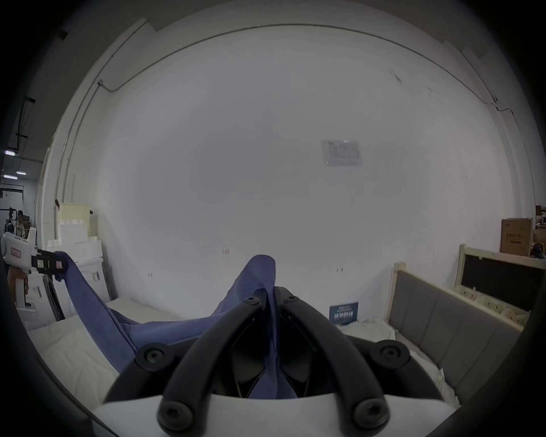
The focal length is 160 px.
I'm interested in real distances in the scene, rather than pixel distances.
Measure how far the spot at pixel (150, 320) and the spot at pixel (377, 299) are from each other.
1.434 meters.

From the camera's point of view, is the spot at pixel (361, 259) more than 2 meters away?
No.

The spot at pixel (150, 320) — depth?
0.712 meters.

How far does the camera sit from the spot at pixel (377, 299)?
0.762 meters.

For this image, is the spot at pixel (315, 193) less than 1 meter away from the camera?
Yes.

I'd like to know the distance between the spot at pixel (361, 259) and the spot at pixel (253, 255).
0.589 meters.

